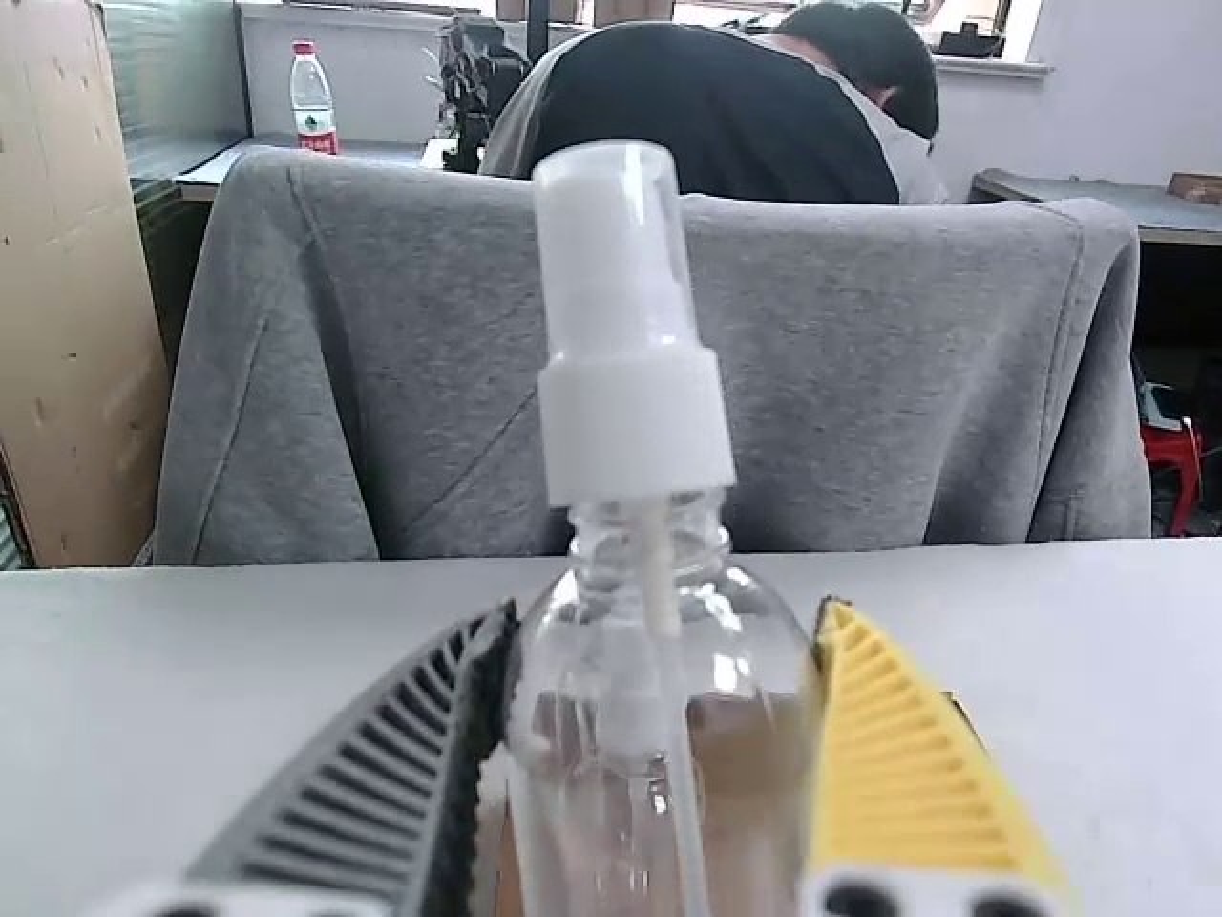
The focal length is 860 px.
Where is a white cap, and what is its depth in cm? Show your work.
Location: (631, 383)
Opposite edges: (599, 144), (643, 497)
Span in the image = sqrt((643 - 599)**2 + (497 - 144)**2) = 356 px
Physical span ~ 4.2 cm
Depth = focal length * physical span / span in the image = 860 * 4.2 / 356 = 10.1 cm
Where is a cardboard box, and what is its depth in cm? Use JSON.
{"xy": [83, 362], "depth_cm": 99.2}
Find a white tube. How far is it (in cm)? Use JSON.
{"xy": [655, 553], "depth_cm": 10.5}
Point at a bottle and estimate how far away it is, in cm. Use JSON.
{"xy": [663, 692], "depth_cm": 10.4}
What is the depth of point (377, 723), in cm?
9.7
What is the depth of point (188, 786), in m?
0.334
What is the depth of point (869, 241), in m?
0.415
